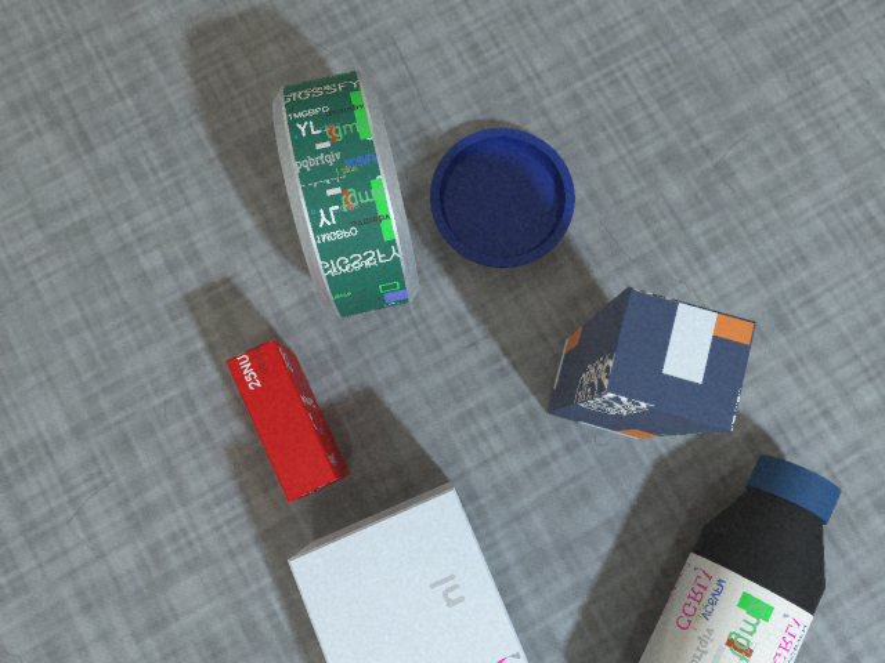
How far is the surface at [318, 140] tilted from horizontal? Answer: 6 degrees.
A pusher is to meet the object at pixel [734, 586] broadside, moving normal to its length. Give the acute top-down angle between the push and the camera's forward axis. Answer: 62 degrees.
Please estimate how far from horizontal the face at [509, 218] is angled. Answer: 0 degrees.
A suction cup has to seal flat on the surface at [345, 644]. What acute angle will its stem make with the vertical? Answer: 0 degrees.
